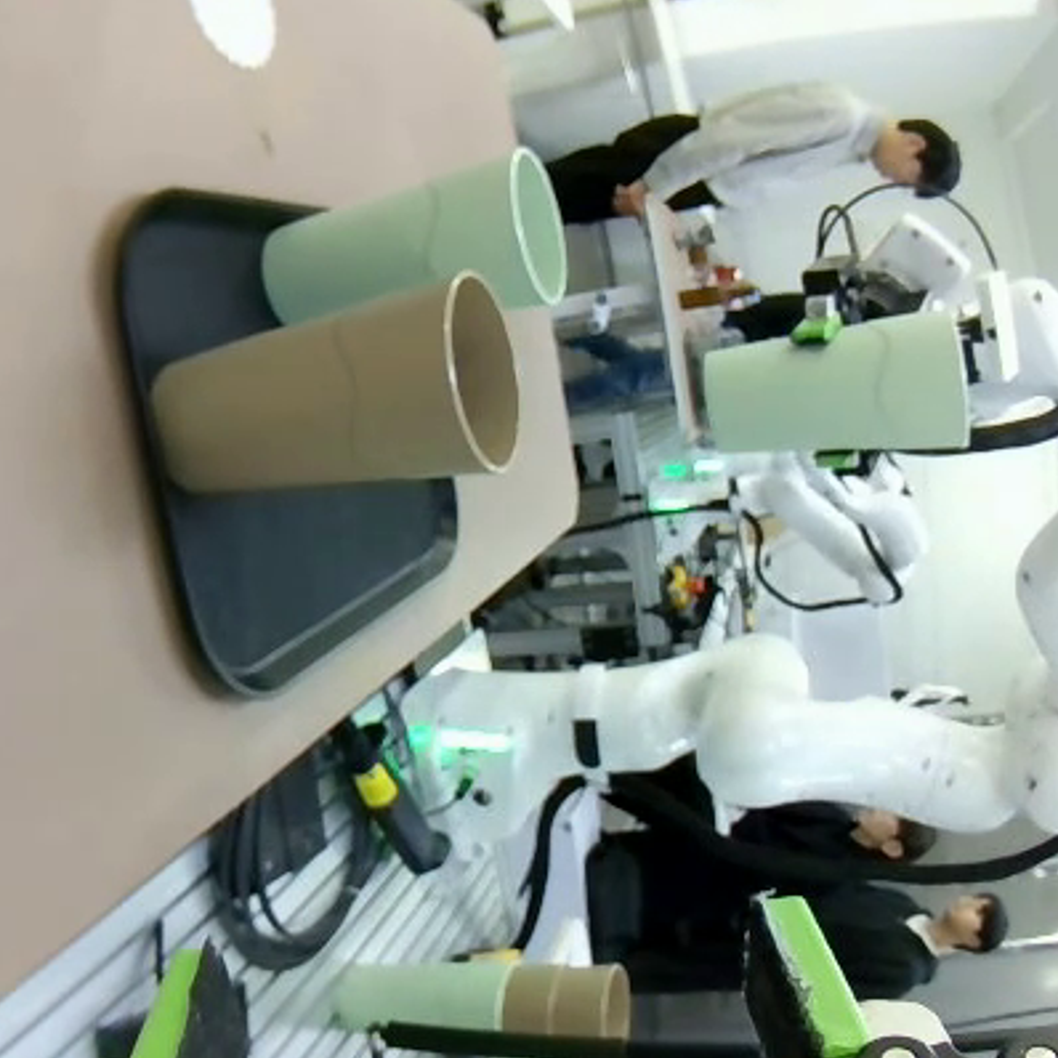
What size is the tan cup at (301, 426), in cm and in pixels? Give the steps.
Actual size ≈ 16.5 cm
Endpoints: (169, 466), (513, 363)
Size in the image = √((513 − 169)² + (466 − 363)²) = 359 px
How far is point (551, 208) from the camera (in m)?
0.53
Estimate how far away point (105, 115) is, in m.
0.41
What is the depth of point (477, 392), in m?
0.44
